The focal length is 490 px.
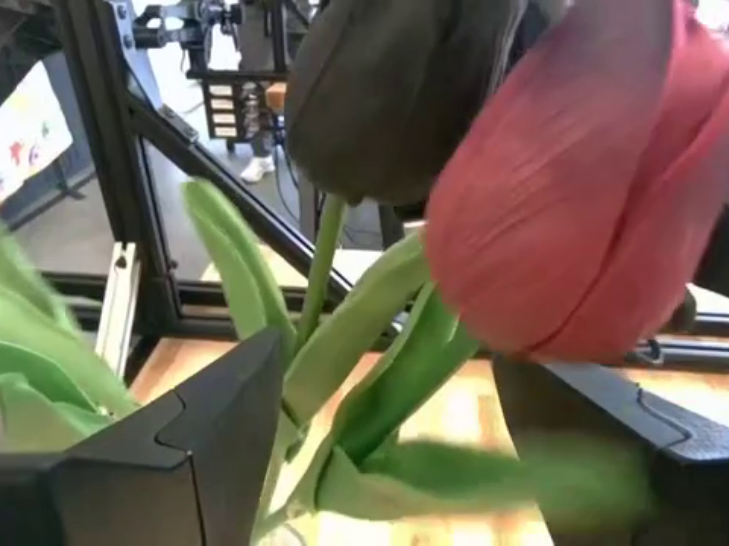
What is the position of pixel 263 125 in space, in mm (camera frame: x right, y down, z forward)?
(-312, -457, 1512)

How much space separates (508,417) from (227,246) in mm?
84

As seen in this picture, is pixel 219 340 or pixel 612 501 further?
pixel 219 340

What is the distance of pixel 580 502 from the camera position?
0.249 feet

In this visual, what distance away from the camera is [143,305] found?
1.518 ft

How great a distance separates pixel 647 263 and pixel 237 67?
1.584 meters

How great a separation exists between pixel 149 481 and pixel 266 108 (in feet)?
5.069

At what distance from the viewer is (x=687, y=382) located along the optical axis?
1.433ft

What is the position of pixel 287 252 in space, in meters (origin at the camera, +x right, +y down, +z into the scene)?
(-0.064, -0.017, 0.411)

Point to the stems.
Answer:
(357, 349)

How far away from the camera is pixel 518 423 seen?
0.095m

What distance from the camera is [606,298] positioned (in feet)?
0.227

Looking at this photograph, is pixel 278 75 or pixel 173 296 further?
pixel 278 75

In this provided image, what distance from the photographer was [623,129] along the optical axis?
0.065m

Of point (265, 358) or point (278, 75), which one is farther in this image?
point (278, 75)

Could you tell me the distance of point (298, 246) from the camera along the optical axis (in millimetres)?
410

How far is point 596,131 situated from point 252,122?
155.9 cm

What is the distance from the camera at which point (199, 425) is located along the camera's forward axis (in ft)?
0.207
